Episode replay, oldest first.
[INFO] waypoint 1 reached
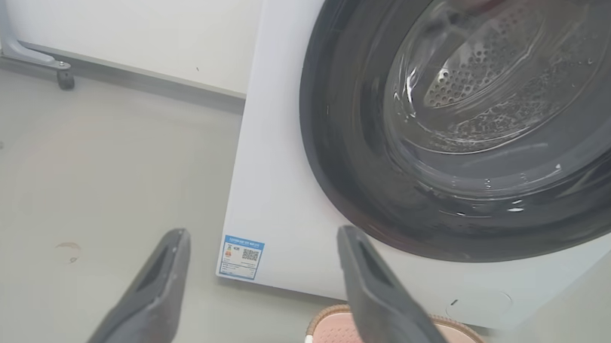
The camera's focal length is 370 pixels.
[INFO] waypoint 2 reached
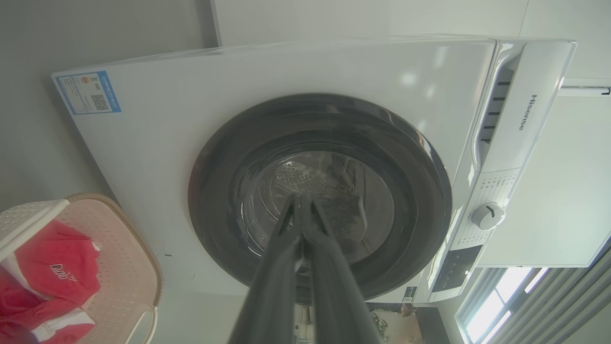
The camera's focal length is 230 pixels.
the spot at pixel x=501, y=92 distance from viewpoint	33.7 cm
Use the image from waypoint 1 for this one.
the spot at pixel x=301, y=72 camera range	41.4 cm
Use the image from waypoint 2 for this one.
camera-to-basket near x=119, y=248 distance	45.5 cm
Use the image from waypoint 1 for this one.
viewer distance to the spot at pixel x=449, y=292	67.8 cm
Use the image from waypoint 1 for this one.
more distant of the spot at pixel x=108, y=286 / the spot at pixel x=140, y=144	The spot at pixel x=140, y=144
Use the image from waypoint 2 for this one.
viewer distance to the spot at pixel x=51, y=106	40.8 cm
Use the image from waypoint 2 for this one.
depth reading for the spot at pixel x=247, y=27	87.7 cm
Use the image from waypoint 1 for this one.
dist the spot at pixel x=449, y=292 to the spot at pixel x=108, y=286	62.2 cm
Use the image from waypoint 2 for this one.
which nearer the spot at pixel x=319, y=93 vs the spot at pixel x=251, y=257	The spot at pixel x=319, y=93
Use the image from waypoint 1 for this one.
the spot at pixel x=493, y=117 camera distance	49.0 cm
